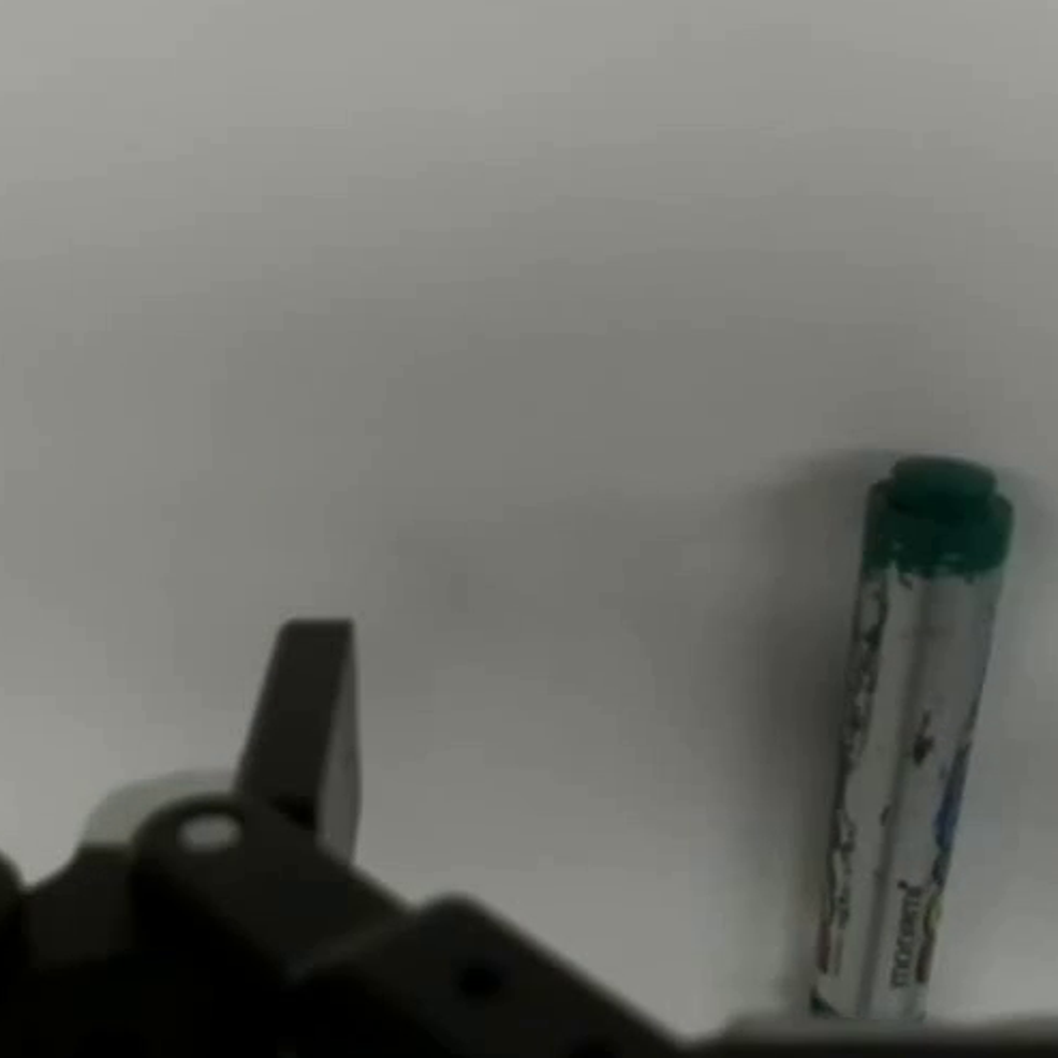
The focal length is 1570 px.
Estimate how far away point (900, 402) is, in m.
0.22
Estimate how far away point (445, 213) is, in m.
0.22
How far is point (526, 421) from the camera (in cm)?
22.7
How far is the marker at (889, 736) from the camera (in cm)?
22.3
